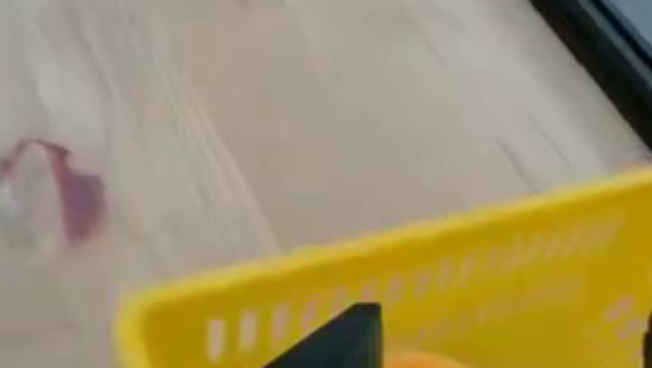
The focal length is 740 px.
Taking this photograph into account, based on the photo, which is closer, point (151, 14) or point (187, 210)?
point (187, 210)

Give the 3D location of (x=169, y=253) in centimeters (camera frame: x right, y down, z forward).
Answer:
(-4.3, 2.0, 21.7)

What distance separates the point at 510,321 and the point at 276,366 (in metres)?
0.139

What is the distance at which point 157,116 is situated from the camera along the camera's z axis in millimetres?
247

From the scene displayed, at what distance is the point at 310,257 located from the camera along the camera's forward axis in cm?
15.8

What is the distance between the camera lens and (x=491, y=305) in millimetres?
198

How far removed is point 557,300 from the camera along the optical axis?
21.0 centimetres

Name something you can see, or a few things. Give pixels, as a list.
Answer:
- small yellow basket [389, 305]

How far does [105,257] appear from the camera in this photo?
213 mm

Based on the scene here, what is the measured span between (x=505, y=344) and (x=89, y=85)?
0.154m

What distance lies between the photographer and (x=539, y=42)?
311 mm

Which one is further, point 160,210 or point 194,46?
point 194,46

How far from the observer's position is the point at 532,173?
0.860 feet

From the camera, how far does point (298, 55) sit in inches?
10.92

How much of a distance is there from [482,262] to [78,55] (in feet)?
0.503

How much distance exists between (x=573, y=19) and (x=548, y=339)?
16.0 cm

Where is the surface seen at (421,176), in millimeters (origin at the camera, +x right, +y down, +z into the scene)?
(34, -3, 252)

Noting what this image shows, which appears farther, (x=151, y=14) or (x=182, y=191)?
(x=151, y=14)
